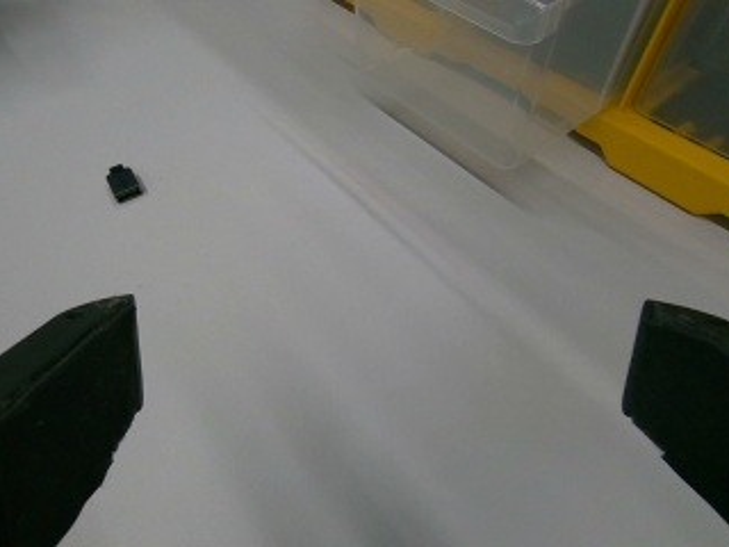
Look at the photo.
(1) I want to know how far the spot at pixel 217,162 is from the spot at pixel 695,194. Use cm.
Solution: 24.5 cm
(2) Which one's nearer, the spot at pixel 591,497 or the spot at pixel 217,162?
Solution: the spot at pixel 591,497
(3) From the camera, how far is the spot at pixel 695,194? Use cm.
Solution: 24.7 cm
